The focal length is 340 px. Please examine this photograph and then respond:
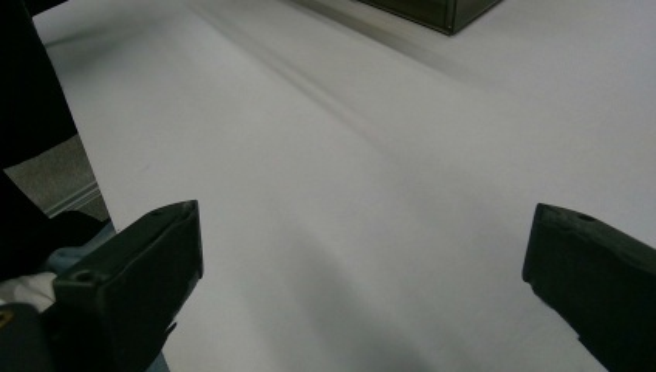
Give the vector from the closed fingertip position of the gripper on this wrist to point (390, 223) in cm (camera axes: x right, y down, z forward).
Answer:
(2.2, 1.2, 5.1)

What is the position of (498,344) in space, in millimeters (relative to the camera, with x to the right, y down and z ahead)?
(64, 60, 125)

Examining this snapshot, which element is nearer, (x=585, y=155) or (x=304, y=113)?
(x=585, y=155)

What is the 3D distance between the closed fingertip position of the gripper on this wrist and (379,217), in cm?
5.8

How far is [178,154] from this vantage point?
0.226 metres

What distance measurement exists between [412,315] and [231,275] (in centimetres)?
8.8

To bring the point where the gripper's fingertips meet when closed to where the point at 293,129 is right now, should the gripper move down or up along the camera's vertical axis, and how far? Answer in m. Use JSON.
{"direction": "up", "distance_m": 0.043}

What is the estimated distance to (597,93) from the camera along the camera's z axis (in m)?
0.182

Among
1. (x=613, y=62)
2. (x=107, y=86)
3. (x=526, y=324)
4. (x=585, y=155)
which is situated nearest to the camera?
(x=526, y=324)

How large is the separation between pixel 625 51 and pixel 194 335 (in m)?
0.280

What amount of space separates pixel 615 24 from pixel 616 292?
0.229 m

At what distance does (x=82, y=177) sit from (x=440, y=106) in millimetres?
1267

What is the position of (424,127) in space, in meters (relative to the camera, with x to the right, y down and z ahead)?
(0.056, -0.033, 0.194)

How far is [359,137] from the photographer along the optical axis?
7.90 inches

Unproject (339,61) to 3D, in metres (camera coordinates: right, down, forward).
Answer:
(0.009, -0.092, 0.248)

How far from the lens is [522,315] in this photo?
129 millimetres

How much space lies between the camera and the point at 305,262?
16.1cm

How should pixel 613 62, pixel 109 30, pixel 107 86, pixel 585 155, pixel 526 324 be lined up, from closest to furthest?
pixel 526 324, pixel 585 155, pixel 613 62, pixel 107 86, pixel 109 30

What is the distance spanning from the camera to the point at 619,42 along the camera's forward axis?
0.659 feet

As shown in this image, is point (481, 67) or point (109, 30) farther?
point (109, 30)

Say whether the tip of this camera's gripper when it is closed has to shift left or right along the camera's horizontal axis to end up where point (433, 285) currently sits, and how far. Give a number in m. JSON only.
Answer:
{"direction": "right", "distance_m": 0.036}

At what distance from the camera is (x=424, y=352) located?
129 millimetres

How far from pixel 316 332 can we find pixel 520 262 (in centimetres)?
9.1

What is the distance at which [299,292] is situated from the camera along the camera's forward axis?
0.504ft

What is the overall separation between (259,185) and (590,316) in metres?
0.160

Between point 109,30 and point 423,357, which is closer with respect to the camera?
point 423,357

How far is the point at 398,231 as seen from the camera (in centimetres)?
16.0
